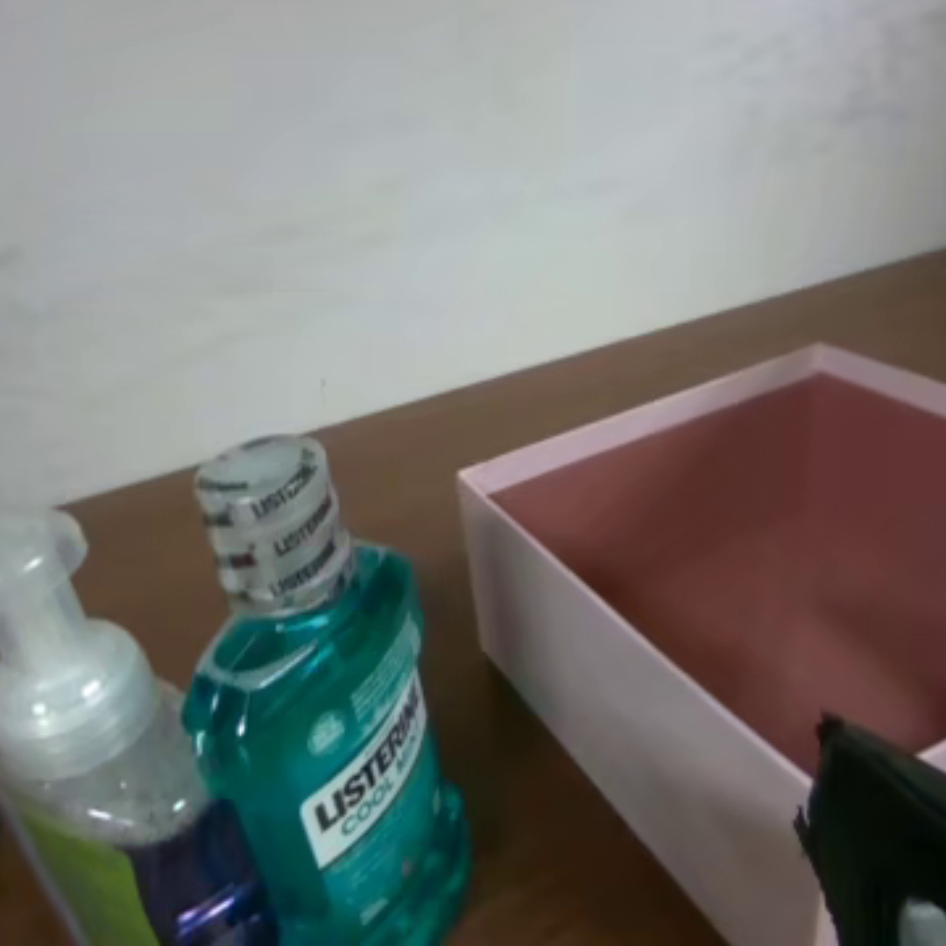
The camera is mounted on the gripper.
sideways offset the teal bottle vs gripper
I need it in m. Reply in plain English.
0.022 meters left, roughly.
